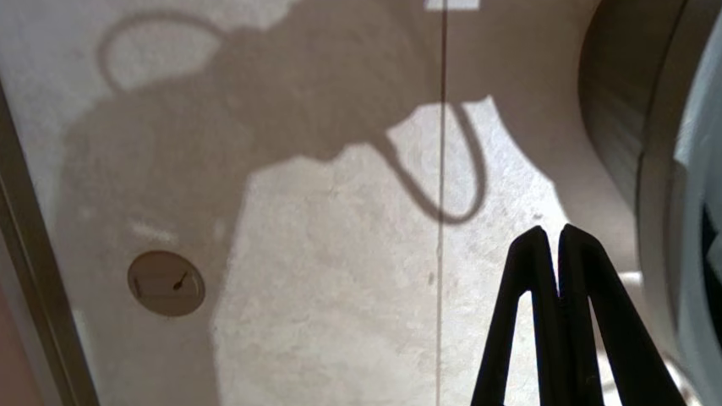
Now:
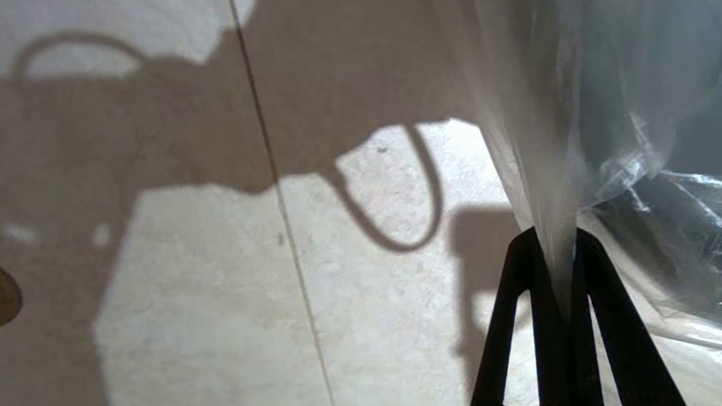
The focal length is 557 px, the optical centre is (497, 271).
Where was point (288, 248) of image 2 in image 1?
[435, 287]
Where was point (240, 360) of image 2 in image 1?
[368, 376]
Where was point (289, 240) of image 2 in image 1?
[438, 280]
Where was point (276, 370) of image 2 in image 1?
[396, 389]
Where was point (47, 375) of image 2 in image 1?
[205, 363]
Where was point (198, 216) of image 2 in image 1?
[367, 248]
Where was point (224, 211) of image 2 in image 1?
[390, 247]
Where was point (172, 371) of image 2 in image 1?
[308, 376]
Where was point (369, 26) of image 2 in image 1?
[551, 113]
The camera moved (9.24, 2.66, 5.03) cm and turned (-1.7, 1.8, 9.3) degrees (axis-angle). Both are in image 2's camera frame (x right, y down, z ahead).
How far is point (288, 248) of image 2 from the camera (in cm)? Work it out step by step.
In image 1: (435, 287)
Lens distortion: small
Corrected for the turn = (435, 287) rotated by (1.7, -1.8, -9.3) degrees = (419, 282)
Disparity in x = 419 − 288 = 131 px
Pixels from centre = 419 − 497 = -78 px
Depth = (focal length × move right − pixels from centre × move ahead) ÷ disparity = (557 × 9.24 − (-78) × 5.03) ÷ 131 = (5146.68 − (-392.34)) ÷ 131 = 5539.02 ÷ 131 = 42.3 cm
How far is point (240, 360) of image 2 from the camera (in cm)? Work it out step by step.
In image 1: (368, 376)
Lens distortion: small
Corrected for the turn = (368, 376) rotated by (1.7, -1.8, -9.3) degrees = (368, 381)
Disparity in x = 368 − 240 = 128 px
Pixels from centre = 368 − 497 = -129 px
Depth = (focal length × move right − pixels from centre × move ahead) ÷ disparity = (557 × 9.24 − (-129) × 5.03) ÷ 128 = (5146.68 − (-648.87)) ÷ 128 = 5795.55 ÷ 128 = 45.3 cm
